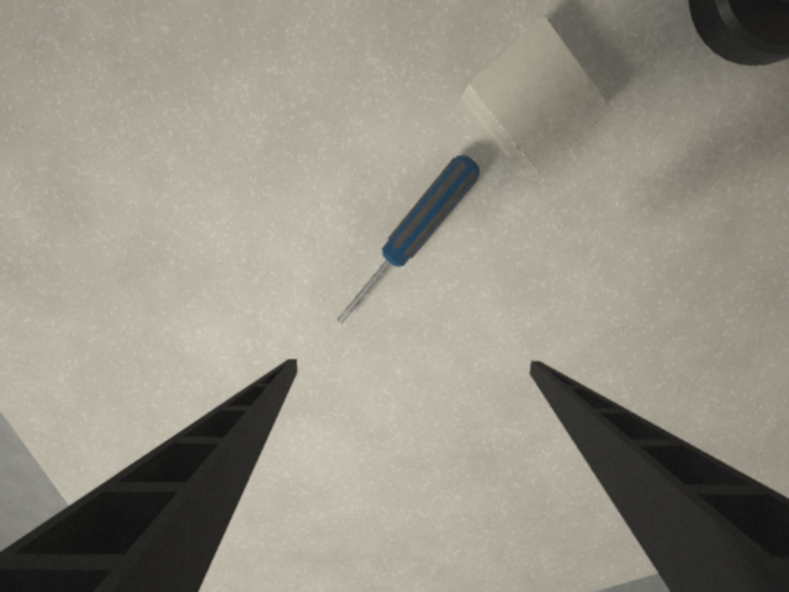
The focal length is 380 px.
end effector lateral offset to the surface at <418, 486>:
right 0.01m
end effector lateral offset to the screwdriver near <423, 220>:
right 0.01m
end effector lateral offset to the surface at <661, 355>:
right 0.18m
